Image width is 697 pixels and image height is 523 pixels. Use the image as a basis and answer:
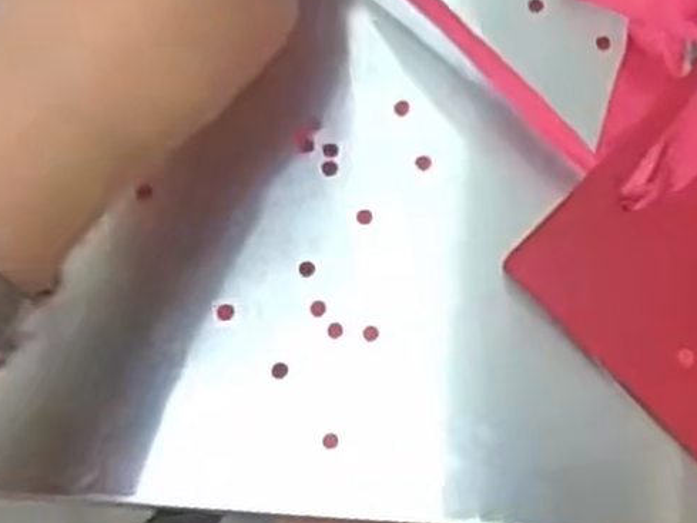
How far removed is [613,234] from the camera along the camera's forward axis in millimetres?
305

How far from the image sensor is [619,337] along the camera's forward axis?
304 millimetres

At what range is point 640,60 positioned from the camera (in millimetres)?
325

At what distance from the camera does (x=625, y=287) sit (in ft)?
1.00

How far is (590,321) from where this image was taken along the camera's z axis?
30.7 centimetres

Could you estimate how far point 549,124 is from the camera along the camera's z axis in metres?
0.31

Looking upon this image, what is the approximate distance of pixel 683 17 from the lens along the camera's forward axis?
1.048 ft

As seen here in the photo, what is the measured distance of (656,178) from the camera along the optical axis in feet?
0.99

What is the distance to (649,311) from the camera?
30.3 centimetres
